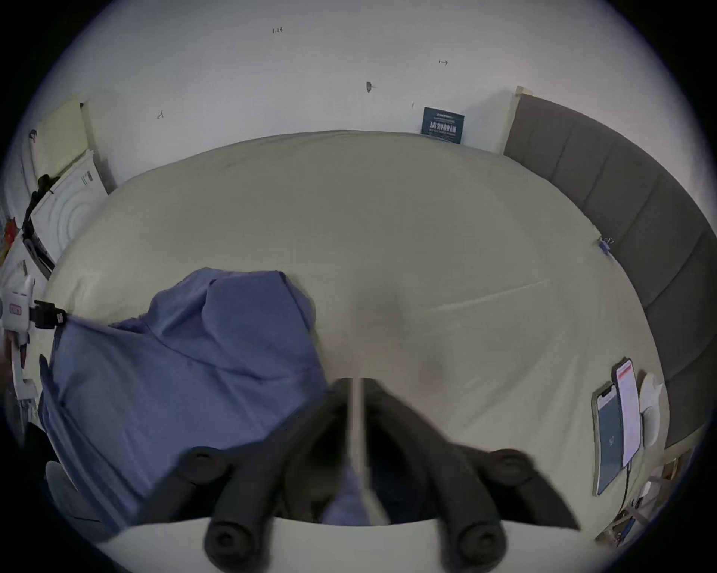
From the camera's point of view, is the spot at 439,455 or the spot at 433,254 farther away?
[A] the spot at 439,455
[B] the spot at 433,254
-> [B]
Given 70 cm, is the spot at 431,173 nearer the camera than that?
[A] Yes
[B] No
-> [A]
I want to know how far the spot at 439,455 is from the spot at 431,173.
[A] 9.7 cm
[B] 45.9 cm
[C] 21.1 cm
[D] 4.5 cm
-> [B]
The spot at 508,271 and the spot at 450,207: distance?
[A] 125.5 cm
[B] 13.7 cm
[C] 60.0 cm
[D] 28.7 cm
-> [B]
